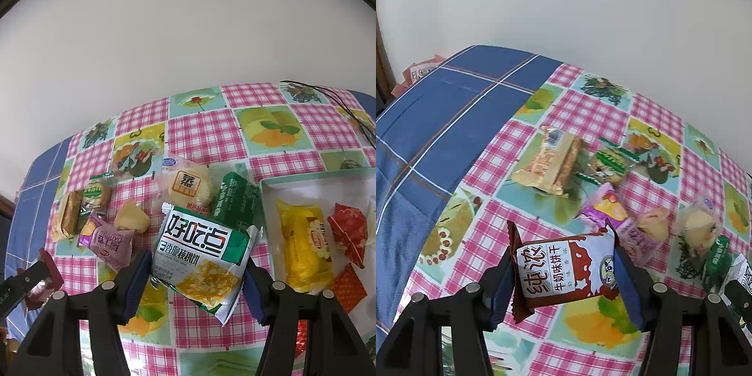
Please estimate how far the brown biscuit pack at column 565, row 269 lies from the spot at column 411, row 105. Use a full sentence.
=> The actual distance between the brown biscuit pack at column 565, row 269 and the spot at column 411, row 105 is close to 39.9 cm.
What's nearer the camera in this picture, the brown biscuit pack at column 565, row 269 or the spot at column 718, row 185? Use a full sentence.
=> From the camera's viewpoint, the closer of the brown biscuit pack at column 565, row 269 and the spot at column 718, row 185 is the brown biscuit pack at column 565, row 269.
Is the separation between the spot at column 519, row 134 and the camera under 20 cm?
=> no
